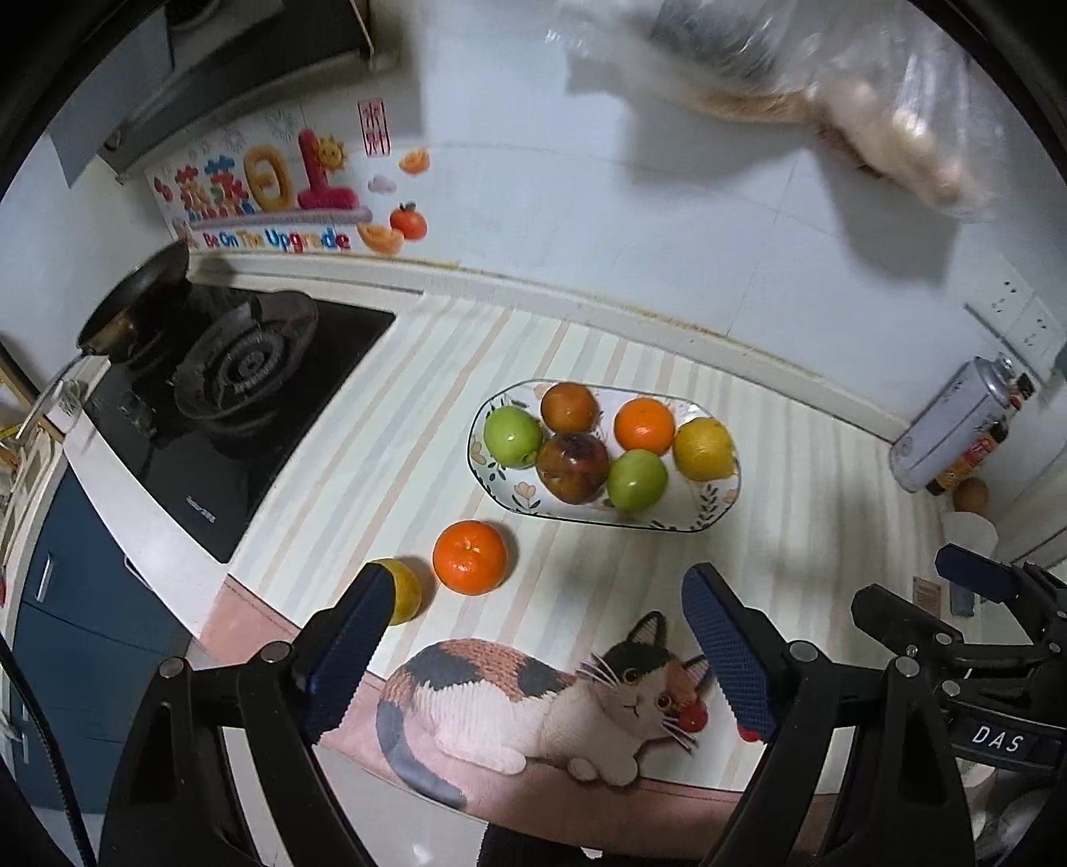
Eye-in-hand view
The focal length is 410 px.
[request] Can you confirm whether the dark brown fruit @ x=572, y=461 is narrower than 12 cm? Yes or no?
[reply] Yes
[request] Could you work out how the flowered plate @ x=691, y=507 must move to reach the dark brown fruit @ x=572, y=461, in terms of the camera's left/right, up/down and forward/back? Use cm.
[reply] 12.4 to the left, then 4.7 up, then 4.1 back
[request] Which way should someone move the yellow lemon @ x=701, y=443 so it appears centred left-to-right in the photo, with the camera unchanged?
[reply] left
